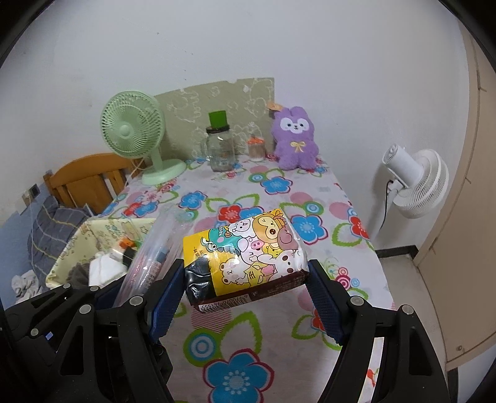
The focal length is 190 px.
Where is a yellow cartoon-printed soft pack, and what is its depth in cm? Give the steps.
Position in the image: (254, 258)
Endpoints: (230, 223), (253, 300)
Size in pixels = √((253 - 230)² + (300 - 223)²) = 80 px
Real size ≈ 4.9 cm
Distance = focal length × real size / size in pixels = 190 × 4.9 / 80 = 11.6 cm
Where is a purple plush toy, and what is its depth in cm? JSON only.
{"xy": [297, 148], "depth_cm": 52.5}
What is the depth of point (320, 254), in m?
0.305
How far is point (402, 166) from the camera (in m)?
0.475
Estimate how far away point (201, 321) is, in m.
0.232
